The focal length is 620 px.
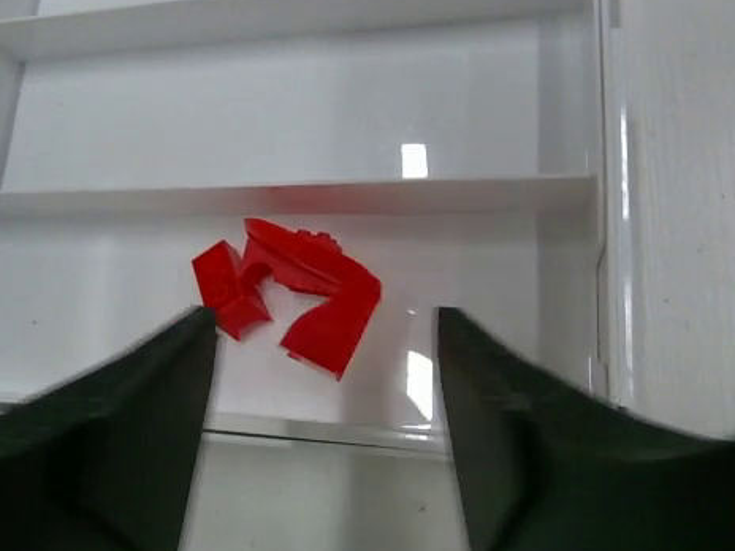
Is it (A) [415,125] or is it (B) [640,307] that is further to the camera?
(A) [415,125]

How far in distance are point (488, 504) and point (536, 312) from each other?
0.12 metres

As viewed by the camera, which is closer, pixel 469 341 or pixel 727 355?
pixel 469 341

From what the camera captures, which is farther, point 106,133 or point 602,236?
point 106,133

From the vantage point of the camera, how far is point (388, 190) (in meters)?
0.21

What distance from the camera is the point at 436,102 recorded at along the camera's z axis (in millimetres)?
237

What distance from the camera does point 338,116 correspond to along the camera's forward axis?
245 millimetres

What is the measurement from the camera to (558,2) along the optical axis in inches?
9.06

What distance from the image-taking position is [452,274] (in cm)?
22.0

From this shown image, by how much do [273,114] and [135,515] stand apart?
0.618 feet

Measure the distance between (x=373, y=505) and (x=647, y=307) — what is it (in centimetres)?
11.6

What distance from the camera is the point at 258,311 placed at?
0.23 m

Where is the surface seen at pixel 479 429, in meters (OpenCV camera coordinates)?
(0.018, 0.025, 0.101)

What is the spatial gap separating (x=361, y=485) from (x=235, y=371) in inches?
2.44

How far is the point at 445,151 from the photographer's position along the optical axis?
232 mm

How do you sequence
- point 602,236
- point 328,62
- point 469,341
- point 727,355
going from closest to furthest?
point 469,341
point 602,236
point 727,355
point 328,62

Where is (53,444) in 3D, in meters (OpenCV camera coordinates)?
(-0.036, 0.019, 0.071)

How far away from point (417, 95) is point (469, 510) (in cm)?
16.9

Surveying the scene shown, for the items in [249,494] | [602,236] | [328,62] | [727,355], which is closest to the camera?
[602,236]

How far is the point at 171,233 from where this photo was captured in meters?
0.25

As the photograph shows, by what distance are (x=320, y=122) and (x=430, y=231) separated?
0.07 metres

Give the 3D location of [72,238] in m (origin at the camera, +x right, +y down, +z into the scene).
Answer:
(-0.128, -0.016, 0.262)

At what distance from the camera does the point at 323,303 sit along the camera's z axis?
0.698 feet
